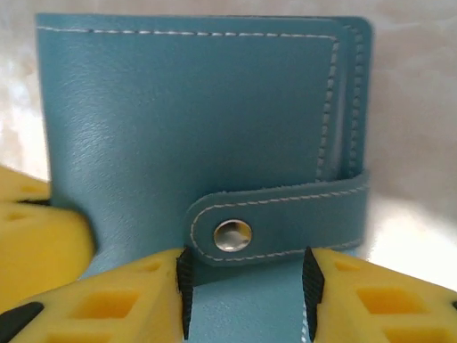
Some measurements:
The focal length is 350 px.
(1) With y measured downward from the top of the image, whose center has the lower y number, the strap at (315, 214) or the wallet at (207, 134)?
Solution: the wallet
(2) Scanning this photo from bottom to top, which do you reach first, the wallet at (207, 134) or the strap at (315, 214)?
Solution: the strap
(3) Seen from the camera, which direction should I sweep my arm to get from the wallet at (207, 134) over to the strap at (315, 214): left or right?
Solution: right
